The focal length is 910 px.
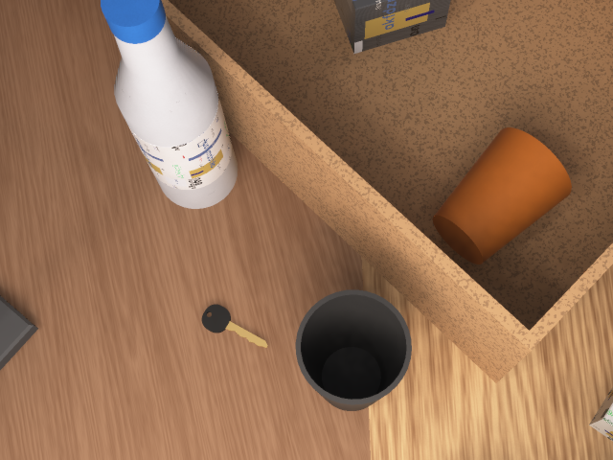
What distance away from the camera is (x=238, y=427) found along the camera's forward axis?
24.50 inches

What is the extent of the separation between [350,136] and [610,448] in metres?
0.29

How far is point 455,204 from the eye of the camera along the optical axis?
609mm

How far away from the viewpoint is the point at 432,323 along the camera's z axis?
2.099ft

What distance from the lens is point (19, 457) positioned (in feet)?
2.04

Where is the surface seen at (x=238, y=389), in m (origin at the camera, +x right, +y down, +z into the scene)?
(-0.047, 0.110, 0.631)

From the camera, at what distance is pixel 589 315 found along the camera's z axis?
2.092 ft

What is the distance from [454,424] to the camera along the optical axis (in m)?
0.62

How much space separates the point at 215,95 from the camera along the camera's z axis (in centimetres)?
55.8

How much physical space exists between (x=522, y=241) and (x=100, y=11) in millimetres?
375

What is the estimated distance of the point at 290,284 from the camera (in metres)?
0.65

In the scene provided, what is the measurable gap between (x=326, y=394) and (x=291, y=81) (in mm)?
277

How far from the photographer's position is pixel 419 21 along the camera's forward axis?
27.09 inches

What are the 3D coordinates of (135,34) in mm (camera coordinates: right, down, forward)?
(-87, -99, 466)

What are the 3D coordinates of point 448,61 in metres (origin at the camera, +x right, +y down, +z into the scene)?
(0.109, -0.129, 0.700)
